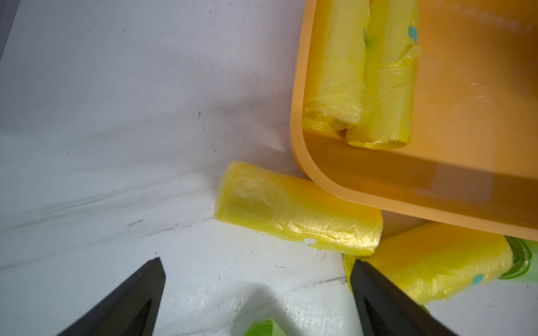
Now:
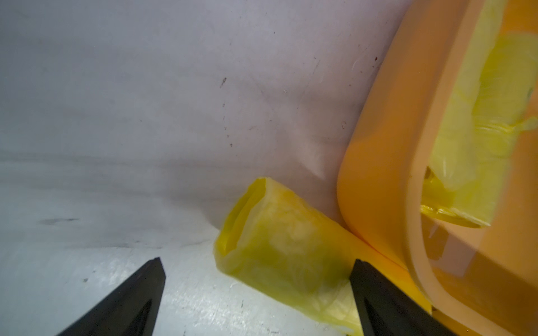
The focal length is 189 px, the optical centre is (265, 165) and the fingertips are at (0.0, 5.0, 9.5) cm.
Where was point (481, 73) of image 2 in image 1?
[364, 37]
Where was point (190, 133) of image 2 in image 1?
[189, 152]
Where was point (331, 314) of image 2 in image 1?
[291, 230]
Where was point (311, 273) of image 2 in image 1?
[267, 205]
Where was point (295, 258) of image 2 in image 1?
[252, 198]
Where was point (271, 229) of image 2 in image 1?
[233, 186]
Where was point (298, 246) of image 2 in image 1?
[253, 191]
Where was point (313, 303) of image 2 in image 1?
[276, 225]
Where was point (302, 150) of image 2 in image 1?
[263, 137]
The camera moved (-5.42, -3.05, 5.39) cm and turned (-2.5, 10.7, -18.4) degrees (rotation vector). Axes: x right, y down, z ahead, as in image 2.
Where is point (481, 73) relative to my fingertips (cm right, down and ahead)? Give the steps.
Same point in image 1: (364, 37)
Lens distortion: small
Corrected for the turn = (364, 37) rotated by (2.5, -10.7, 18.4) degrees = (358, 68)
Disparity in x = 358 - 481 = -123 px
Pixels from centre = 358 - 265 = 93 px
Depth = (focal length * move right - pixels from centre * move ahead) / disparity = (189 * (-5.42) - 93 * 5.39) / (-123) = (-1024.38 - 501.27) / (-123) = -1525.65 / (-123) = 12.4 cm
Right of the camera ~ 14.2 cm
Down from the camera ~ -5.7 cm
Offset = (right, down, depth) - fingertips = (14.2, -5.7, 12.4) - (0.0, 5.0, 9.5) = (14.2, -10.7, 2.9) cm
Is that point where the fingertips would close? no
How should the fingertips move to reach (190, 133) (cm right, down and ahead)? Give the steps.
Same point in image 1: (189, 152)
Lens distortion: small
Corrected for the turn = (189, 152) rotated by (2.5, -10.7, 18.4) degrees = (155, 110)
Disparity in x = 155 - 190 = -35 px
Pixels from centre = 155 - 265 = -110 px
Depth = (focal length * move right - pixels from centre * move ahead) / disparity = (189 * (-5.42) - (-110) * 5.39) / (-35) = (-1024.38 - (-592.9)) / (-35) = -431.48 / (-35) = 12.3 cm
Right of the camera = (x - centre x) * depth / focal length = (190 - 265) * 12.3 / 189 = -4.9 cm
Down from the camera = (y - centre y) * depth / focal length = (133 - 165) * 12.3 / 189 = -2.1 cm
Offset = (right, down, depth) - fingertips = (-4.9, -2.1, 12.3) - (0.0, 5.0, 9.5) = (-4.9, -7.1, 2.8) cm
Is that point where the fingertips would close? no
